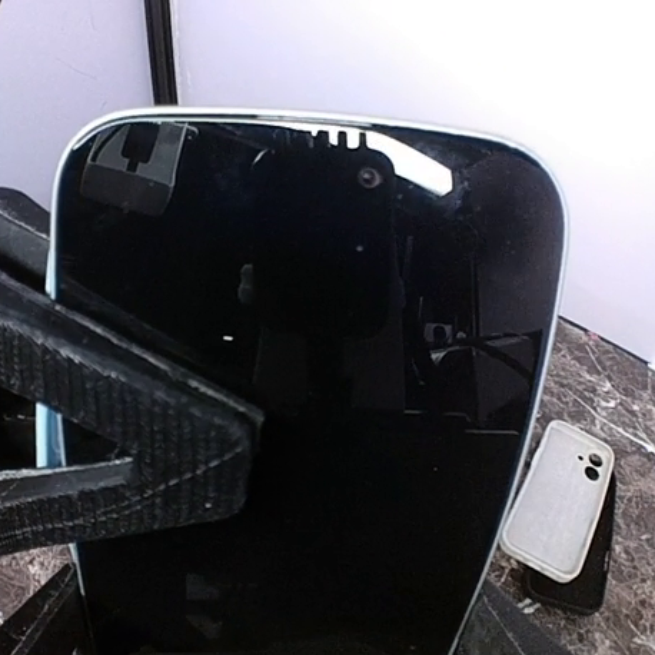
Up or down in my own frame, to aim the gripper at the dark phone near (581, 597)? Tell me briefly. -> It's down in the gripper's frame.
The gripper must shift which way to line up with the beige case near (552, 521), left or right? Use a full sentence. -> For alignment with the beige case near (552, 521), the direction of travel is right.
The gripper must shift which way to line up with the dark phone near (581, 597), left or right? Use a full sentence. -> For alignment with the dark phone near (581, 597), the direction of travel is right.
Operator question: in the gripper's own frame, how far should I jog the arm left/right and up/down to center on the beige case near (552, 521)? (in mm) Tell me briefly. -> The gripper should go 234 mm right and 186 mm down.
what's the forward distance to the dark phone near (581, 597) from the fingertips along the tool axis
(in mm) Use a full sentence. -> The forward offset of the dark phone near (581, 597) from the gripper's fingertips along the tool axis is 119 mm.
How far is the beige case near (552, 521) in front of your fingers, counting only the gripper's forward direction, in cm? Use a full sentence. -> The remaining forward travel before the fingers are even with the beige case near (552, 521) is 17.9 cm.
